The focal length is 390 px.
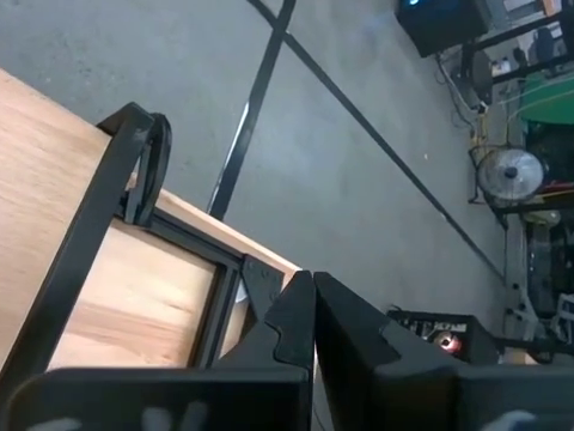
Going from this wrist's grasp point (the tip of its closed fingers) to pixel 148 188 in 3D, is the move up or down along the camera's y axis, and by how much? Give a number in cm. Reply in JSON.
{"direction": "up", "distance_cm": 4.1}

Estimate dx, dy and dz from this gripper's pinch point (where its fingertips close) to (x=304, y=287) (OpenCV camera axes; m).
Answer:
(-0.003, -0.002, -0.016)

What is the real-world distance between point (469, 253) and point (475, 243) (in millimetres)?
179

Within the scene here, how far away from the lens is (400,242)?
8.243 feet

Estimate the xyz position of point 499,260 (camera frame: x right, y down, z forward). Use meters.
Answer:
(2.147, 0.455, 3.985)

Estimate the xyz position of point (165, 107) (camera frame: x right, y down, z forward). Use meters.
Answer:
(-0.427, -0.380, 1.353)

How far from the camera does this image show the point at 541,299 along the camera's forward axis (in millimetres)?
4086

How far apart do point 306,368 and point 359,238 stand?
2162mm

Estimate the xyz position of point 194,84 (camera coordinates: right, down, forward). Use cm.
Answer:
(-34.9, -49.1, 144.9)

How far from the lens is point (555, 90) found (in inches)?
156.80

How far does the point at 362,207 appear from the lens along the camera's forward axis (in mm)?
2229

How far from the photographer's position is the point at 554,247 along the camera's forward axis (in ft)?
13.820

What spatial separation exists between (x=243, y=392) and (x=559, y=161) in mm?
5066

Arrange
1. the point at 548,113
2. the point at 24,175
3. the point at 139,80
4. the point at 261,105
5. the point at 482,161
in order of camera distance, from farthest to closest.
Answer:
the point at 548,113, the point at 482,161, the point at 261,105, the point at 139,80, the point at 24,175

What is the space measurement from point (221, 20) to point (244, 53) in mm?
154

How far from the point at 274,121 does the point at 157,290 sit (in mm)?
1492

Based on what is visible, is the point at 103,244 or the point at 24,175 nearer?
the point at 24,175

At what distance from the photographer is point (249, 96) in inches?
65.10

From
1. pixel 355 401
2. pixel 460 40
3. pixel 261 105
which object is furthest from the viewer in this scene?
pixel 460 40

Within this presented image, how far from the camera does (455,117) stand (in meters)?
3.464

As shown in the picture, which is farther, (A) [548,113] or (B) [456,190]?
(A) [548,113]

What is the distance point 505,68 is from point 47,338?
4.288 m

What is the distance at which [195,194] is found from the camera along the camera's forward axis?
4.656 feet

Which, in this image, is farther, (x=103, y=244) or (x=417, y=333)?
(x=417, y=333)

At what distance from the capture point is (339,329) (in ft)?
0.253

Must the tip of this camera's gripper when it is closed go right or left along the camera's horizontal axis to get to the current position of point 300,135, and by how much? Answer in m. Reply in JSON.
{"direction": "right", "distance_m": 0.058}

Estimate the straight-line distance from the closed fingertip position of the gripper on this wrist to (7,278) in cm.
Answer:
11.4
